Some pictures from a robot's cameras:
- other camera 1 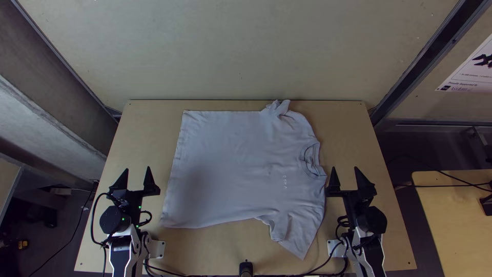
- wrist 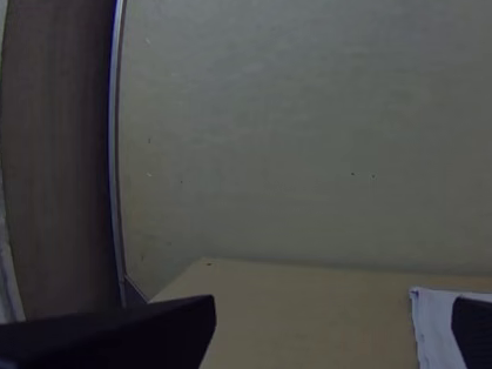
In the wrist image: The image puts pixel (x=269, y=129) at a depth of 57.8 cm.
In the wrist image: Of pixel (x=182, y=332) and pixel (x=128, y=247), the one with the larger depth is pixel (x=128, y=247).
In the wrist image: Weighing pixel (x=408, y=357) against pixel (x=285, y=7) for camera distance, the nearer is pixel (x=408, y=357).
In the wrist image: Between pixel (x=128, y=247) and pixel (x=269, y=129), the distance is 32.0 cm.
